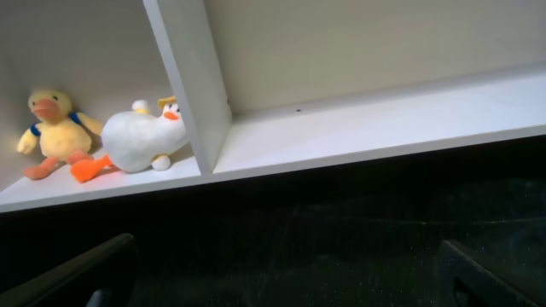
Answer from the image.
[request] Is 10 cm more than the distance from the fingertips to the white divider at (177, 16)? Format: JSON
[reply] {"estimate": false}
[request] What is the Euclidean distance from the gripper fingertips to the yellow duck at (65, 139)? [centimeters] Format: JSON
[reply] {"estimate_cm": 44.6}
